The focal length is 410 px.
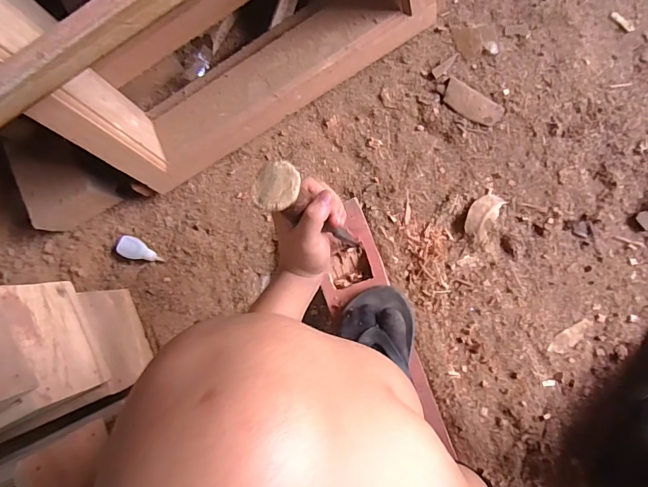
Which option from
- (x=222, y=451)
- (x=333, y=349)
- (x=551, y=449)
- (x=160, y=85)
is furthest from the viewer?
(x=160, y=85)

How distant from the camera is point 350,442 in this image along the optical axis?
16.6cm

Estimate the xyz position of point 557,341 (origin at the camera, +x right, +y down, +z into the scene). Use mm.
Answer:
(335, 140, 594)

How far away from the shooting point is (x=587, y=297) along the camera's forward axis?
1.941 feet

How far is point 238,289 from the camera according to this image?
0.674 m

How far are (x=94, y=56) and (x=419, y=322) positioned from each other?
0.516 metres

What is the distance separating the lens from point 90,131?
0.498 meters

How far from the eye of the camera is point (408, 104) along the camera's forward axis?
2.084 ft

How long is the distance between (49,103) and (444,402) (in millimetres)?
630

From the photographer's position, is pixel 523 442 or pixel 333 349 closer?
pixel 333 349

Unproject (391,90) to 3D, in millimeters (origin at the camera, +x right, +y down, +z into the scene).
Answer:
(104, -237, 642)

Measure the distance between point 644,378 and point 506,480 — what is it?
23.1 cm

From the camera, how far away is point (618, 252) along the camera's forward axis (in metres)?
0.587

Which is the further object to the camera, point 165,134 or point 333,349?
point 165,134

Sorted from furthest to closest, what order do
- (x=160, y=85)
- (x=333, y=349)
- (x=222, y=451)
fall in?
(x=160, y=85) → (x=333, y=349) → (x=222, y=451)

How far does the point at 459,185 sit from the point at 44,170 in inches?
24.38

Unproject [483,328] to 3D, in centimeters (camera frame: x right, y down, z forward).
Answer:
(23.7, 12.5, 61.6)

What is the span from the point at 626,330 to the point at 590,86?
0.348 meters

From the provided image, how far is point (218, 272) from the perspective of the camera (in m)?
0.678

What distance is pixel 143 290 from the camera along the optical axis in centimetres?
69.6

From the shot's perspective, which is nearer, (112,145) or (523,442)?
(112,145)

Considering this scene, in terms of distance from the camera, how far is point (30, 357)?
0.461m

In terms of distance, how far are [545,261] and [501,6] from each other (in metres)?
0.382
